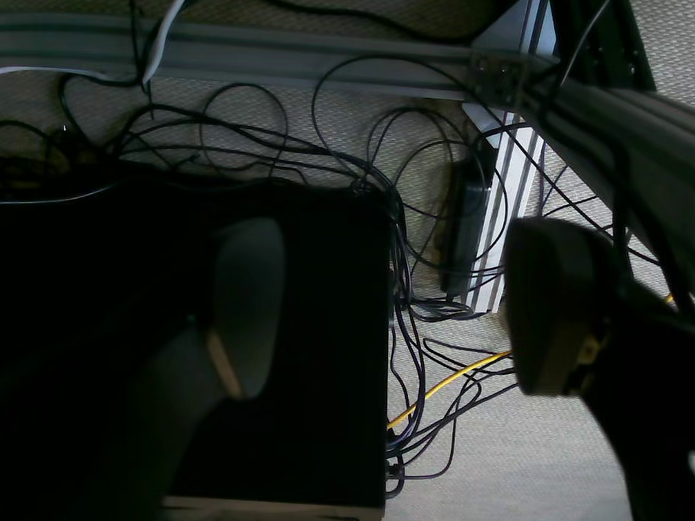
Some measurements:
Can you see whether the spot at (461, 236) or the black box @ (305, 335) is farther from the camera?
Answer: the spot at (461, 236)
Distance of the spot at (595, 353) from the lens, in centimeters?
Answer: 7.5 cm from the camera.
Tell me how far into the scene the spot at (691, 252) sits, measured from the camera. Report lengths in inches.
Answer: The depth is 7.4 in.
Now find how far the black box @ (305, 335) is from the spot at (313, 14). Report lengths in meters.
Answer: Just about 0.442 m.
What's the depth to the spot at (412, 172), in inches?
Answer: Its depth is about 26.5 in.
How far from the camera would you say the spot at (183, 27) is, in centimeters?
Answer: The camera is 56.6 cm from the spot at (183, 27).
